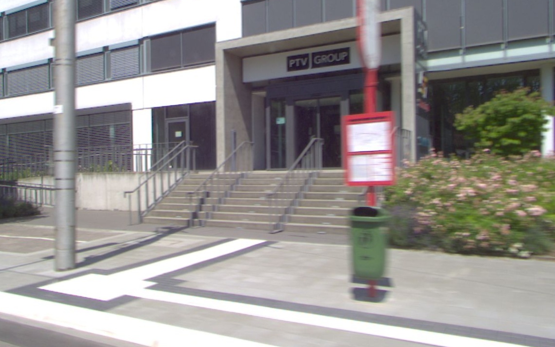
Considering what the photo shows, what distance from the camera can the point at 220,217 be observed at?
39.0ft

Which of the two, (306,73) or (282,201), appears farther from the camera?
(306,73)

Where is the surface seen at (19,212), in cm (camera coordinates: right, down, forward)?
(-848, 123, 1495)

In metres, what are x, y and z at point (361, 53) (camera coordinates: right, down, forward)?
(0.85, -1.18, 5.05)

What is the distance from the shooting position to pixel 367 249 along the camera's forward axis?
4.95 meters

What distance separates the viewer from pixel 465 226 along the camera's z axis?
7.76 m

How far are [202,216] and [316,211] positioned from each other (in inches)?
117

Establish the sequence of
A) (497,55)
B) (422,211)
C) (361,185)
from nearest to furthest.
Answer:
(361,185)
(422,211)
(497,55)

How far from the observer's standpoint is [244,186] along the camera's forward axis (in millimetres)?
13274

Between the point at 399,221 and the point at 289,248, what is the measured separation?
1.93 metres

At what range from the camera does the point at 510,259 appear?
300 inches

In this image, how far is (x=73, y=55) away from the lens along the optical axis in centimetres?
683

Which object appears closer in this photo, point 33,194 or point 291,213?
point 291,213

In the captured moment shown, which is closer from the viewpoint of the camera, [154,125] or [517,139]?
[517,139]

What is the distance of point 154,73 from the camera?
2092cm

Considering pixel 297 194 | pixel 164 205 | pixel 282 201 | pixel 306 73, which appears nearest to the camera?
pixel 282 201

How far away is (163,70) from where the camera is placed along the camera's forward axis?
20.6 meters

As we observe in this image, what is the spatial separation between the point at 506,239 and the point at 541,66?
921 cm

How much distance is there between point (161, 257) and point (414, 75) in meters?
8.96

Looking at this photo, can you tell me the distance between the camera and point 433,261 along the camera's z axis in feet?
24.5

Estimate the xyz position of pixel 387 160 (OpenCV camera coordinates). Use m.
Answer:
(1.14, -0.13, 5.17)

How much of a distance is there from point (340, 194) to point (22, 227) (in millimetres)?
8454

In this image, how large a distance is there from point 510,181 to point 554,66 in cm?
728
